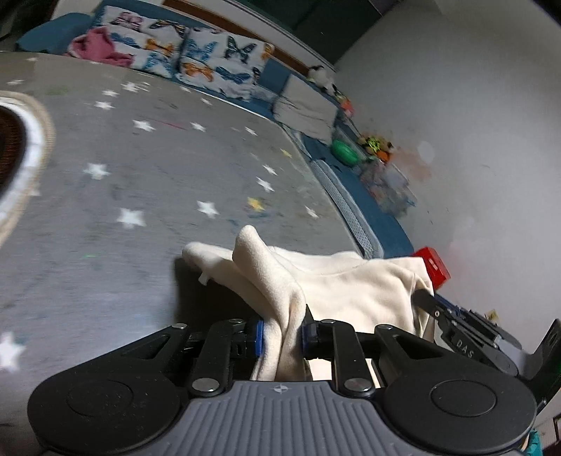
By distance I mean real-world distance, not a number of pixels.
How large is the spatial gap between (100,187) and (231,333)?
0.190 m

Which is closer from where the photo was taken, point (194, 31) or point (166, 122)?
point (166, 122)

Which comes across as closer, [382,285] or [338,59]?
[382,285]

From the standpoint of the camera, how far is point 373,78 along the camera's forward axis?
7.164 feet

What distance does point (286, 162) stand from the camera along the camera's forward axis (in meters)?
0.449

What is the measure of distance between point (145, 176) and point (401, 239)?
5.479 ft

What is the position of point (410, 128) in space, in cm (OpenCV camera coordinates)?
(112.6, -103.1, 191.7)

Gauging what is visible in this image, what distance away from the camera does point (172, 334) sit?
0.088 metres

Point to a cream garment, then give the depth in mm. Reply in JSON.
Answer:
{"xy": [354, 291], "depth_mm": 215}

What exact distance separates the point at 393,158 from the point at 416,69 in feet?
3.271

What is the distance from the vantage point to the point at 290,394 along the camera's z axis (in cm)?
5.7

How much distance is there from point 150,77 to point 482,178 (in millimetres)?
2066

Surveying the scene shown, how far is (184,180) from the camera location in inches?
10.27

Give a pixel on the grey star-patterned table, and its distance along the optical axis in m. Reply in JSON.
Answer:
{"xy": [140, 182], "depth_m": 0.221}

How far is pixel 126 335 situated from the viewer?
0.460 ft

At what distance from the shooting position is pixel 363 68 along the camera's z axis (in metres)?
2.277

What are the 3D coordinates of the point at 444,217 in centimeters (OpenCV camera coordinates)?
(124.1, -22.2, 170.6)

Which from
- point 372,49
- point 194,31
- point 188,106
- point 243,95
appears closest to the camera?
point 188,106

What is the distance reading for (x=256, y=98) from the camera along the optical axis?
1708 millimetres
